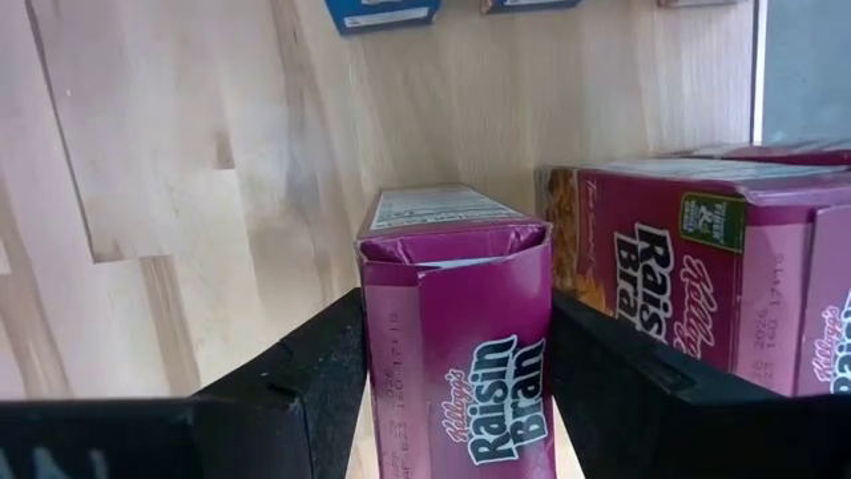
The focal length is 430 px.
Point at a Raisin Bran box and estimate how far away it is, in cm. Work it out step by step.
Position in the image: (458, 331)
Endpoints: (369, 334), (548, 331)
Size in the image = √((548 − 369)² + (334 − 331)²) = 179 px
Actual size ≈ 3.8 cm
Depth = focal length × actual size ÷ size in the image = 430 × 3.8 ÷ 179 = 9.1 cm
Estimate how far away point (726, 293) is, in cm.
9.8
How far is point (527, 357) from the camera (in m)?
0.091
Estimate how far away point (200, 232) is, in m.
0.244
